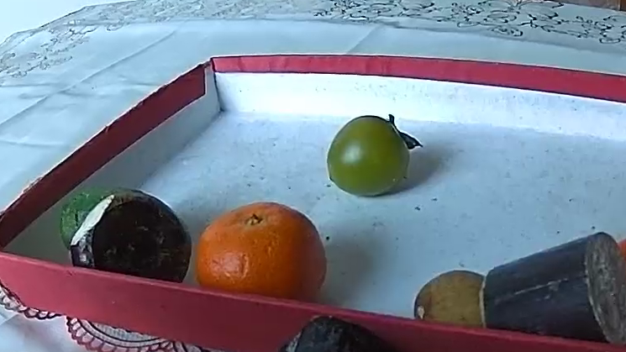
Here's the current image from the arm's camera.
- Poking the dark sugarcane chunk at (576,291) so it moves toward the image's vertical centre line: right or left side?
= right
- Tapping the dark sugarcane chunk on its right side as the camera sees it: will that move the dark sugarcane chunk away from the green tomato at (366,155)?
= no
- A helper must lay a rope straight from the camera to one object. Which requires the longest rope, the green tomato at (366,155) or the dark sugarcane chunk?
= the green tomato
